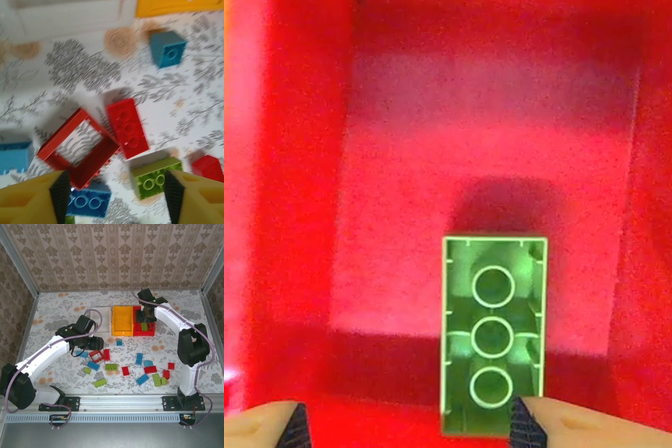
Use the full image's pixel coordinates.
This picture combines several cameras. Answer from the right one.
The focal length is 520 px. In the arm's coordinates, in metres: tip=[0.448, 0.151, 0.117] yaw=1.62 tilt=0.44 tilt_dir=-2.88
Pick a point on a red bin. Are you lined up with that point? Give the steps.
Red bin: at (274, 173)
Spot straight below the gripper: (432, 322)
Error right in the picture ≈ -0.032 m
Error up in the picture ≈ 0.048 m
Picture right, in the arm's axes = (cos(yaw), sin(yaw)) = (cos(1.62), sin(1.62)) = (-0.049, 0.999)
Picture up, in the arm's axes = (-sin(yaw), cos(yaw)) = (-0.999, -0.049)
Move = error right · picture right + error up · picture up = -0.032 · (-0.049, 0.999) + 0.048 · (-0.999, -0.049) = (-0.046, -0.034) m
Target = tip + move = (0.448, 0.151) + (-0.046, -0.034) = (0.402, 0.117) m
Distance to move = √((-0.046)² + (-0.034)²) = 0.057 m
Lined up (within 0.02 m)? 0.057 ≥ 0.02, so no
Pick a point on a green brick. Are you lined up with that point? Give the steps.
Green brick: at (494, 335)
Spot straight below the gripper: (432, 322)
Error right in the picture ≈ 0.020 m
Error up in the picture ≈ 0.000 m
Picture right, in the arm's axes = (cos(yaw), sin(yaw)) = (cos(1.62), sin(1.62)) = (-0.049, 0.999)
Picture up, in the arm's axes = (-sin(yaw), cos(yaw)) = (-0.999, -0.049)
Move = error right · picture right + error up · picture up = 0.020 · (-0.049, 0.999) + 0.000 · (-0.999, -0.049) = (-0.001, 0.020) m
Target = tip + move = (0.448, 0.151) + (-0.001, 0.020) = (0.447, 0.171) m
Distance to move = √((-0.001)² + 0.020²) = 0.02002 m
Lined up (within 0.02 m)? 0.02002 ≥ 0.02, so no
